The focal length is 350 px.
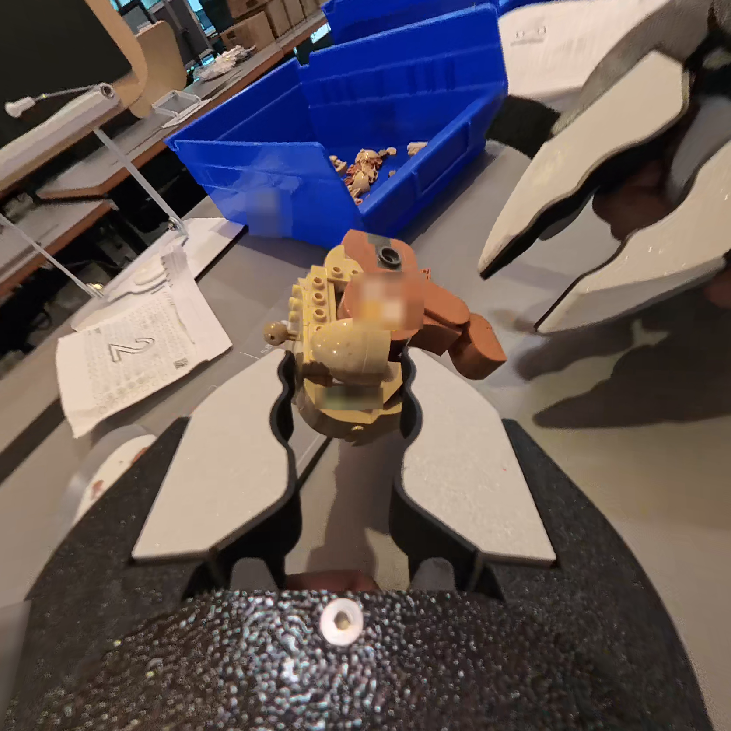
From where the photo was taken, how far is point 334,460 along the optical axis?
8.12 inches

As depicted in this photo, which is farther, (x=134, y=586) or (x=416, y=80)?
(x=416, y=80)

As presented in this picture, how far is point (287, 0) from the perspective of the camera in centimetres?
211.3

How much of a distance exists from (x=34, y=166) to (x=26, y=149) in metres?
0.021

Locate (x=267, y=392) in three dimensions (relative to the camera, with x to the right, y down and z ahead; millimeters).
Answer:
(-29, 8, 100)

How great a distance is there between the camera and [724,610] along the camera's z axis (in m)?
0.125

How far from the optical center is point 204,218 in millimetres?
510

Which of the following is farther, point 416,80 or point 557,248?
point 416,80

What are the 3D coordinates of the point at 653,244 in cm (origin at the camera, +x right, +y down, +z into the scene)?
(9.9, -4.1, 13.0)

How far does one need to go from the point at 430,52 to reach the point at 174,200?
6.229 feet

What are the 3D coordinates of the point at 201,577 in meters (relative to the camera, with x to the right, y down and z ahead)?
(-0.029, 0.037, 0.058)

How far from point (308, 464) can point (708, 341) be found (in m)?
0.217

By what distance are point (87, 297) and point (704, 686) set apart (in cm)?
301.3

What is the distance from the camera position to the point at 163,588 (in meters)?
0.053

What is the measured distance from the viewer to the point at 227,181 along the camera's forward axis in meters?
0.378

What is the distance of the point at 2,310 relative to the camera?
4.986 ft

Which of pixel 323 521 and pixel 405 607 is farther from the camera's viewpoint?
pixel 323 521

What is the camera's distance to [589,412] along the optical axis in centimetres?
18.2

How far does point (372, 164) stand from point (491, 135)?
24.5cm

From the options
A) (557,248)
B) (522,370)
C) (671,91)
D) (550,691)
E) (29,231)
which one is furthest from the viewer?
(29,231)

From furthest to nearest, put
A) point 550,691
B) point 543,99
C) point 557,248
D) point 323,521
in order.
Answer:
point 543,99 → point 557,248 → point 323,521 → point 550,691

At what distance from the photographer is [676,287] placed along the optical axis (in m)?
0.129

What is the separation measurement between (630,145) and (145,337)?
0.388 m
